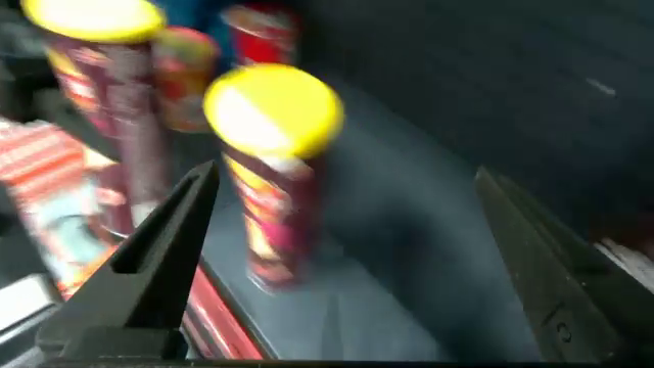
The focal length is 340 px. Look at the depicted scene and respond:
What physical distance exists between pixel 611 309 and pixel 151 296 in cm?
9.7

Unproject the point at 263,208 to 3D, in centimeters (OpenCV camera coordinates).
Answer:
(-4.1, 1.6, 21.8)

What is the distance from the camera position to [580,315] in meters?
0.071

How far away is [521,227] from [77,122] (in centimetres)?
28.1

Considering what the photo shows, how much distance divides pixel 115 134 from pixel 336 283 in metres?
0.237

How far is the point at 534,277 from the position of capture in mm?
88

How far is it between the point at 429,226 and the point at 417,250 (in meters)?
0.038

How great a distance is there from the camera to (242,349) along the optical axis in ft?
1.015

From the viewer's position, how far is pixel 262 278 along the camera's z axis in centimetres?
32.1

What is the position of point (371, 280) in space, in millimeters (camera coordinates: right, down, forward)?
(48, 102, 350)

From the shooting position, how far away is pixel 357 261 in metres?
0.362

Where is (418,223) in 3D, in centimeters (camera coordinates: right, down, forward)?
(11.2, 4.8, 40.2)

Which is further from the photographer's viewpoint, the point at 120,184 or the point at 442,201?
the point at 442,201

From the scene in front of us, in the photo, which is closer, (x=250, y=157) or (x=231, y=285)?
(x=250, y=157)

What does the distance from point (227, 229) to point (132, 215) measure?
97mm

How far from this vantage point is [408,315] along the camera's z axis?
332mm

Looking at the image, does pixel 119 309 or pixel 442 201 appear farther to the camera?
pixel 442 201

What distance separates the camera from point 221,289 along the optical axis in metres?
0.330

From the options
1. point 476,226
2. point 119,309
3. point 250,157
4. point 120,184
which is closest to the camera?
point 119,309

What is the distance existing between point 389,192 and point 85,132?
1.051 ft

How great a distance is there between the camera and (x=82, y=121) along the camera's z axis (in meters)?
0.236

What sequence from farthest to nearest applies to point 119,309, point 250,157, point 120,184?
point 120,184
point 250,157
point 119,309

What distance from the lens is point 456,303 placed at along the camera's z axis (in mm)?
344
